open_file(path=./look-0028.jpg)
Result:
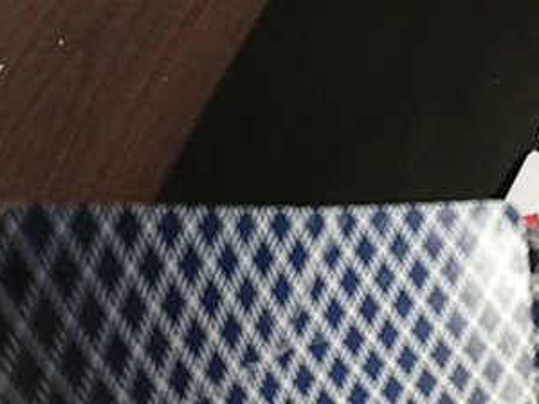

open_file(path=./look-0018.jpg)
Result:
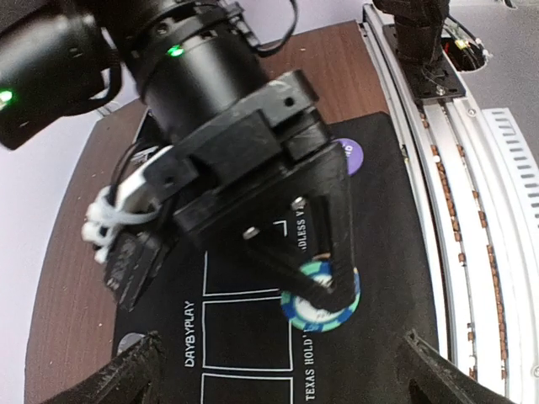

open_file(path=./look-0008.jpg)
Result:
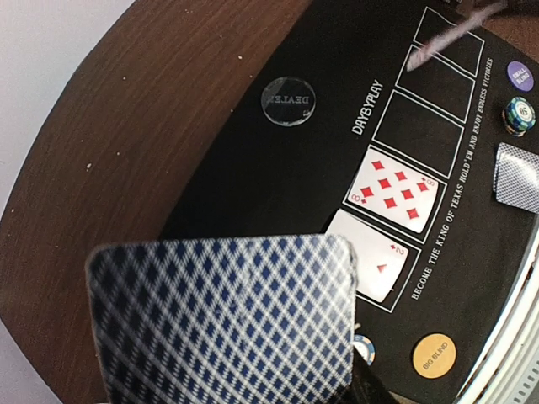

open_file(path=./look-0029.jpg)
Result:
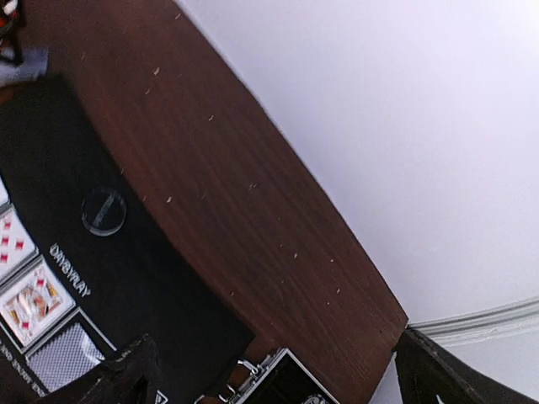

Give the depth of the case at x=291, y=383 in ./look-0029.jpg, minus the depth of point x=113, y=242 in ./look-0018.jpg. 22.7 centimetres
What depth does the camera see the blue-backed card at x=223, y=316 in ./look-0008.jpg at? roughly 5.4 centimetres
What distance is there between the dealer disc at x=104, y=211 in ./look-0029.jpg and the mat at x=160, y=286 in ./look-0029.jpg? roughly 12.0 centimetres
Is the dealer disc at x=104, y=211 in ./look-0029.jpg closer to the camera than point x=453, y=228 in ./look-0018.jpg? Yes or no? no
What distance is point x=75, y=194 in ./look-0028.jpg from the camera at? roughly 34.5 centimetres
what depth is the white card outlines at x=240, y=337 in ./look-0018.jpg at roughly 25.5 centimetres
